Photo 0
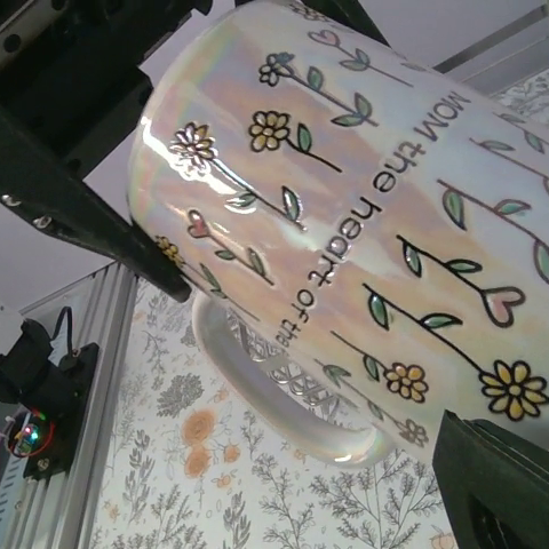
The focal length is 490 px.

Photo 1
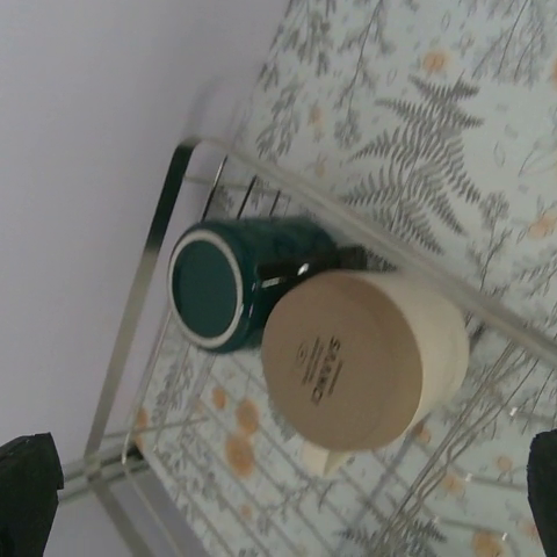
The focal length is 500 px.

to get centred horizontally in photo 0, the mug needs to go left.
